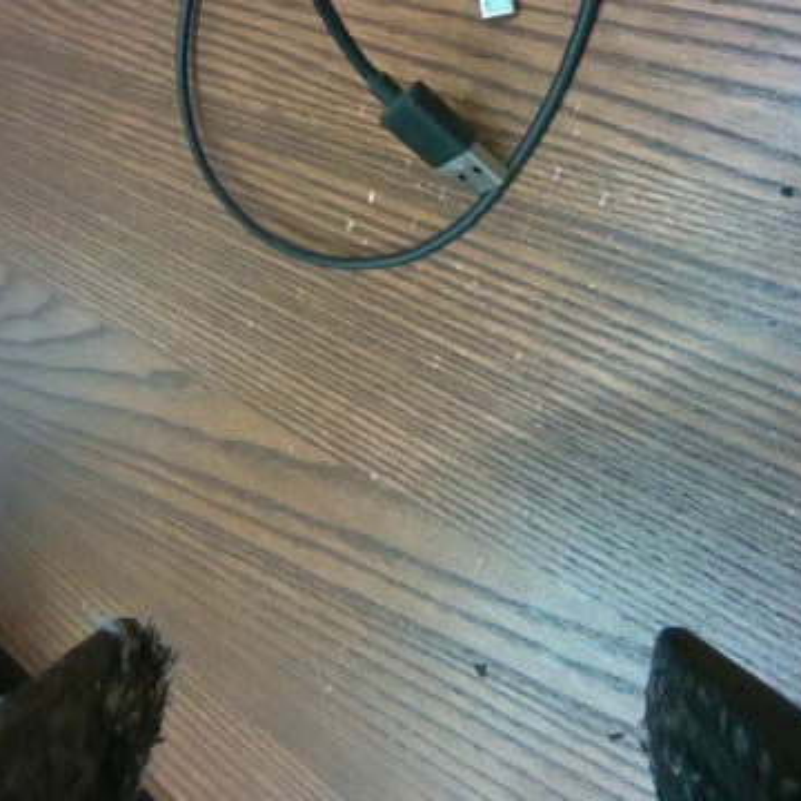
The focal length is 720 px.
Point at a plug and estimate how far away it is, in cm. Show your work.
Location: (428, 125)
Edge pixels: (394, 96), (496, 185)
Apparent size = sqrt((496 - 394)**2 + (185 - 96)**2) = 135 px
True size ~ 3.1 cm
Depth = focal length * true size / apparent size = 720 * 3.1 / 135 = 16.5 cm
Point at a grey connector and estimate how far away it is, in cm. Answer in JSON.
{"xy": [472, 167], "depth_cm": 17.0}
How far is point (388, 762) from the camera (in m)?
0.237
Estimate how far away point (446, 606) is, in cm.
21.1
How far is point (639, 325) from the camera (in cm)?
16.5
